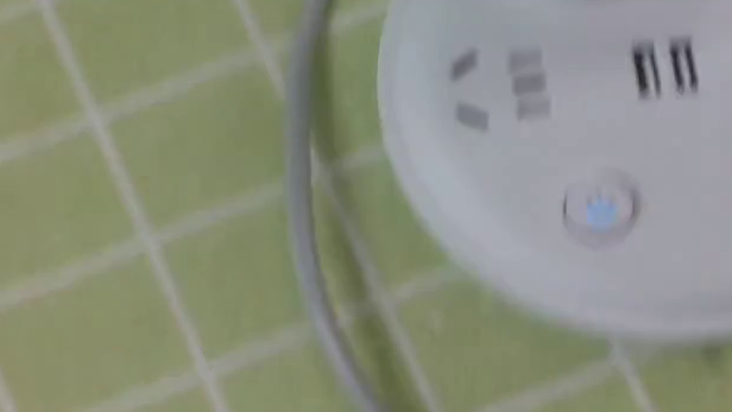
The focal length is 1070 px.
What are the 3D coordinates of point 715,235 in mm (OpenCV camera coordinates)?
(78, 7, 233)

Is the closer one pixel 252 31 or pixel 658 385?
pixel 658 385

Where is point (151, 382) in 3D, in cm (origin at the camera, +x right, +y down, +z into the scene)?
(-5.3, 4.4, 27.1)

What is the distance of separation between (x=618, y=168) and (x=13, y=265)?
153 mm

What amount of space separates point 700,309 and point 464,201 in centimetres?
5.8

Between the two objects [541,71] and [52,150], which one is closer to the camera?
[541,71]

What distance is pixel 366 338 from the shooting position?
0.27 meters

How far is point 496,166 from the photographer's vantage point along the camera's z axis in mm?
242

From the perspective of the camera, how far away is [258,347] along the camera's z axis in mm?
270

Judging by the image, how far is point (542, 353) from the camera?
10.32 inches

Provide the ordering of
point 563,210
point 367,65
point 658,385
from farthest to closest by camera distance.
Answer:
point 367,65
point 658,385
point 563,210

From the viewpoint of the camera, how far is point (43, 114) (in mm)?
289

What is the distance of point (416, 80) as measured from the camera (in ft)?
0.82

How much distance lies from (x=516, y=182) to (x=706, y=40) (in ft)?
0.18

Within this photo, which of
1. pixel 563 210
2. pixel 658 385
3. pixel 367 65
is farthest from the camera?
pixel 367 65

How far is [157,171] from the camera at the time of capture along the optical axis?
0.28 m

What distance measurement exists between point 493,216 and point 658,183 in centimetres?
3.8

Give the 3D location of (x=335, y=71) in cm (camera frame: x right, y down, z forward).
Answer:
(-0.8, -3.5, 28.3)

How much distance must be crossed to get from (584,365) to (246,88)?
11.2cm

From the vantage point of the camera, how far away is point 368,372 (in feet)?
0.87

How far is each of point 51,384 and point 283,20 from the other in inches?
4.30

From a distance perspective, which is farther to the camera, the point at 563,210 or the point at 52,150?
the point at 52,150

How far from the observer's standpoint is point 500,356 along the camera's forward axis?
0.26 meters
